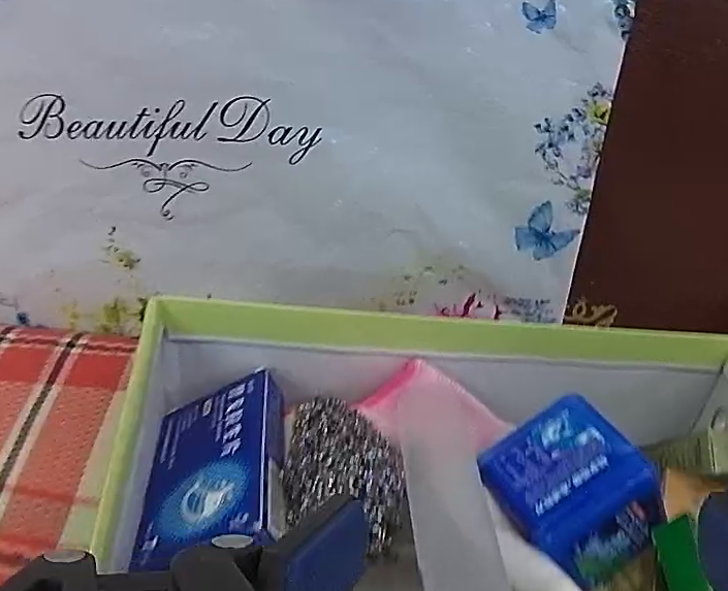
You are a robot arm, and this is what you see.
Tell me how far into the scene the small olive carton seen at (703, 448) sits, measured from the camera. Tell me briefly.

About 0.326 m from the camera.

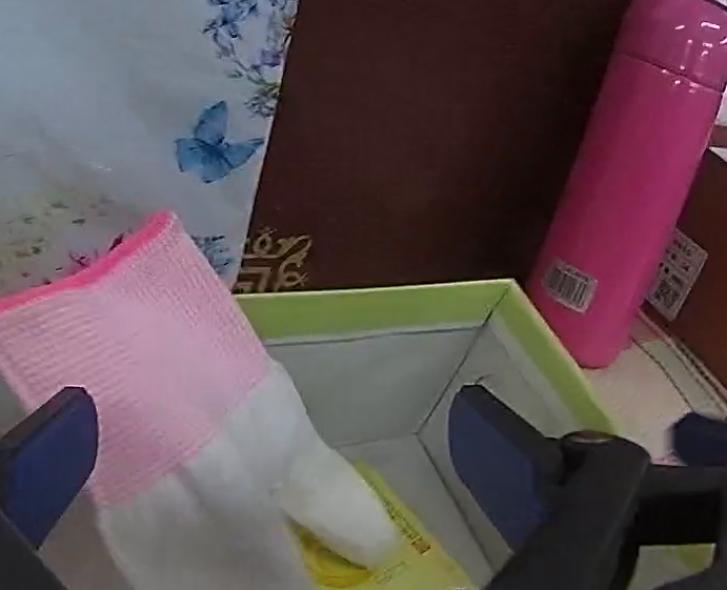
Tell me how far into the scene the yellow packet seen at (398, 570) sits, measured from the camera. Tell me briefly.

About 0.253 m from the camera.

